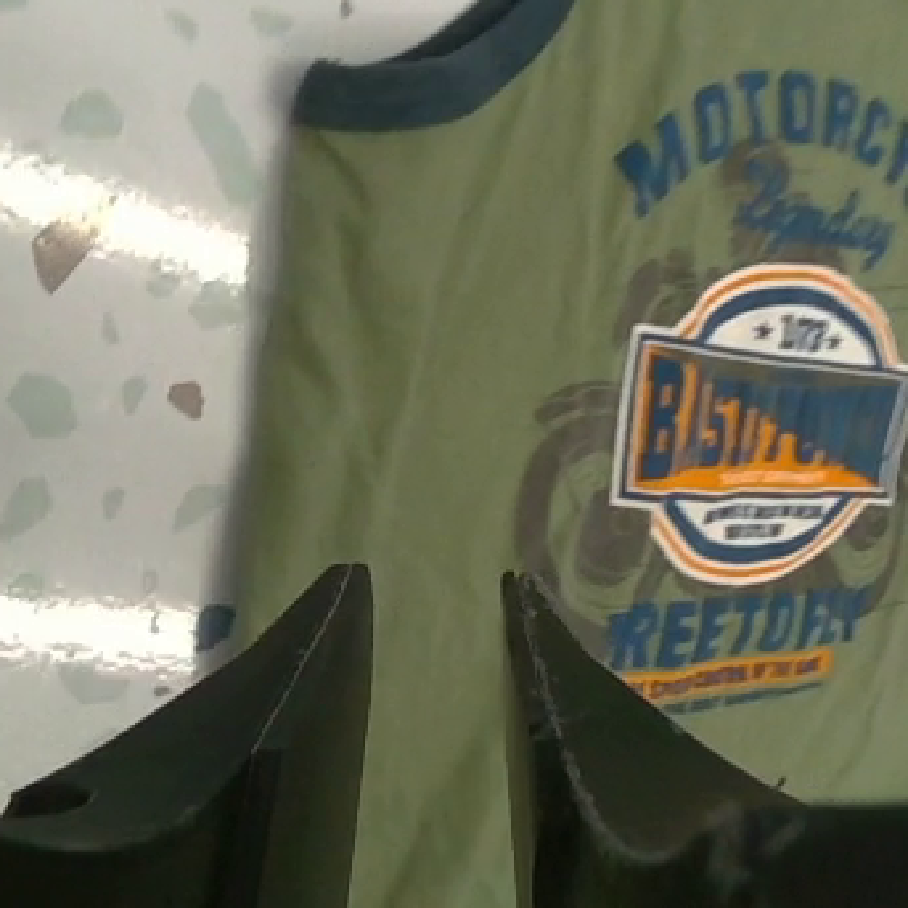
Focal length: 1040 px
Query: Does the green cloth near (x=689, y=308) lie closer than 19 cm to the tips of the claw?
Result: no
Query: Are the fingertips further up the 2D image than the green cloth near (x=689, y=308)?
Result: no
